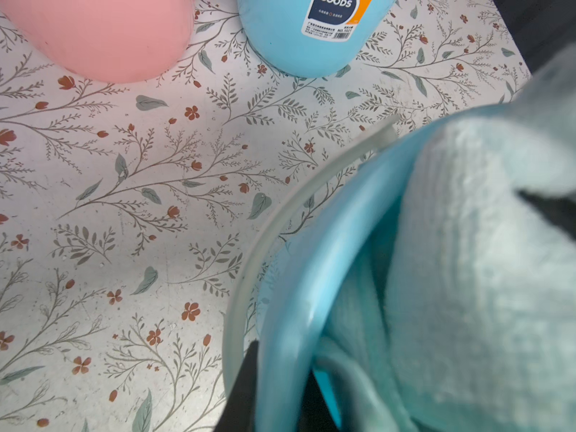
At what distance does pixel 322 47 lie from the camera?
0.863ft

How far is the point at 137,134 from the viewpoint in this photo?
0.246m

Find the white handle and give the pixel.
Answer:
(256,254)

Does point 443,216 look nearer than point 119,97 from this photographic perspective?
Yes

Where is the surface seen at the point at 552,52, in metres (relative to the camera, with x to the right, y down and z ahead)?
(0.491, -0.286, 0.484)

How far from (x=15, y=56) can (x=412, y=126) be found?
47.0cm

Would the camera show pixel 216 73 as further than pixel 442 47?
No

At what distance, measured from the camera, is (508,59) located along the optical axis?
0.455 m

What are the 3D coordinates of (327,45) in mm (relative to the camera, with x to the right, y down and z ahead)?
(41, -170, 261)

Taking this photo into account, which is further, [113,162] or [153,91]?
[153,91]

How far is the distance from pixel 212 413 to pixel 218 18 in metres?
0.415

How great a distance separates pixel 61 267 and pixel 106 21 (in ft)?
0.641

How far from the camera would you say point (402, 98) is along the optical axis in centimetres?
36.4

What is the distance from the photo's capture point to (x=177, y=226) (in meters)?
0.238

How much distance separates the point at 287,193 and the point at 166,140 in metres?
0.143

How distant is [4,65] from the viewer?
0.224 meters

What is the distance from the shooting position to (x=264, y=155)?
0.282 meters

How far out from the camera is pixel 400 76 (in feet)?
1.223
